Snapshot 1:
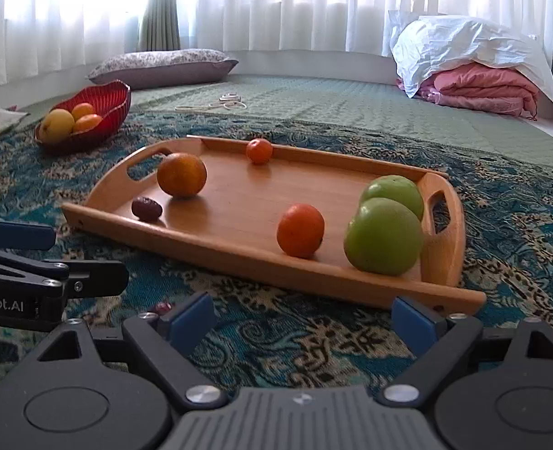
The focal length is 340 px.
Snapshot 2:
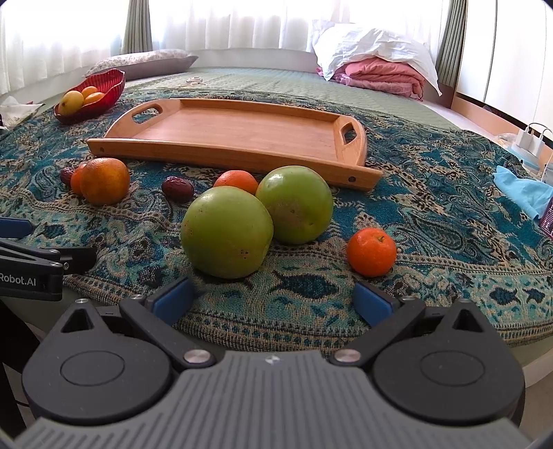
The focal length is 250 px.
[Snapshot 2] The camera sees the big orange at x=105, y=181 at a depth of 19 centimeters.
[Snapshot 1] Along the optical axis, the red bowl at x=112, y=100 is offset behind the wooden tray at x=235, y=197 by 29 centimeters.
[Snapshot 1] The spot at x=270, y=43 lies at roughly 160 centimeters from the camera.
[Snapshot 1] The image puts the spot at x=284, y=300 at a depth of 24 centimeters.
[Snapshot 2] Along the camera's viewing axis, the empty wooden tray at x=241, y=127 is 38 centimeters out.
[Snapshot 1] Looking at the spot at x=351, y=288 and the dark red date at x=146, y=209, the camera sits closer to the spot at x=351, y=288.
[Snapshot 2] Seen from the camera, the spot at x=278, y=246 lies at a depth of 19 centimeters.
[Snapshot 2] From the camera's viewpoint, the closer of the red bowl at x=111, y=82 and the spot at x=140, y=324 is the spot at x=140, y=324.
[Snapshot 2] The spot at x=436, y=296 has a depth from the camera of 14 centimeters.
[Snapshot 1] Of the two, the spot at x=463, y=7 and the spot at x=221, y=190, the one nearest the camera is the spot at x=221, y=190.
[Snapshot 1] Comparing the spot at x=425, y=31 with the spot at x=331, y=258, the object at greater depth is the spot at x=425, y=31.
